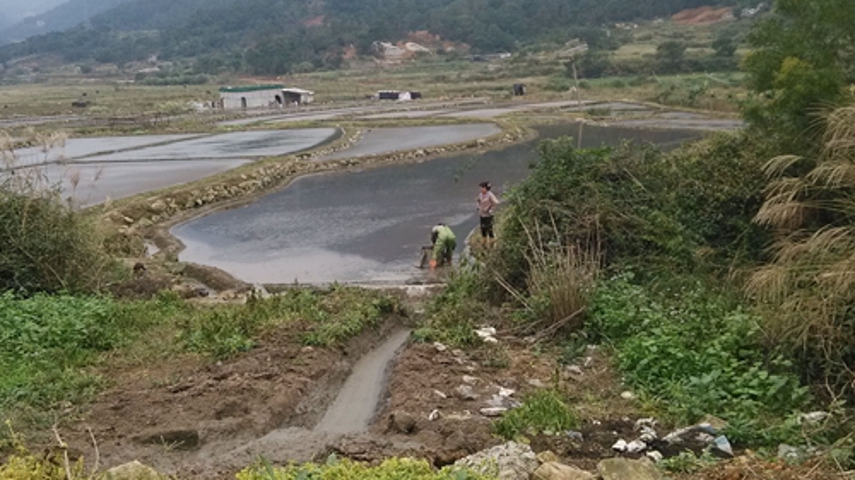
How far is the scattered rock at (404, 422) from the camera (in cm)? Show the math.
Endpoints: (388, 422), (417, 422)
Physical span ≈ 22.9 cm
Apparent span = 417 - 388 = 29 px
Focal length ≈ 790 px
Distance = focal length * physical span / apparent span = 790 * 22.9 / 29 = 623.8 cm
